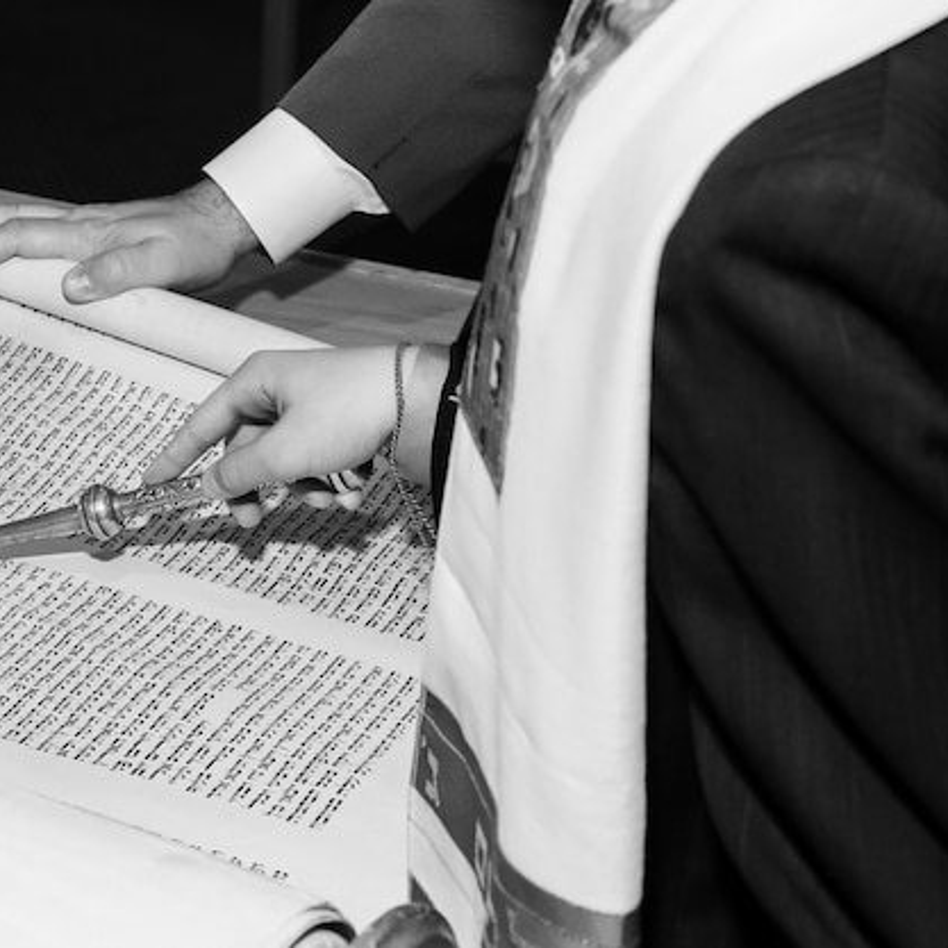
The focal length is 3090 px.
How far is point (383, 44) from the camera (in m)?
1.84
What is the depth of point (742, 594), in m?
1.17
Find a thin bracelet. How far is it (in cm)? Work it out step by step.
Pixel: (394, 444)
Endpoints: (396, 344), (426, 544)
Size in pixels = √((426 − 396)² + (544 − 344)²) = 202 px
Real size ≈ 10.7 cm
Depth = focal length × real size ÷ size in pixels = 3090 × 10.7 ÷ 202 = 163.7 cm
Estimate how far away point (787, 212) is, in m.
1.12
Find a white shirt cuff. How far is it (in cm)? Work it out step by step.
Pixel: (289, 183)
Endpoints: (219, 155), (385, 212)
Size in pixels = √((385 − 219)² + (212 − 155)²) = 176 px
Real size ≈ 10.6 cm
Depth = focal length × real size ÷ size in pixels = 3090 × 10.6 ÷ 176 = 186.1 cm
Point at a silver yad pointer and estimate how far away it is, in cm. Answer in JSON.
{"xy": [53, 524], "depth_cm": 156.6}
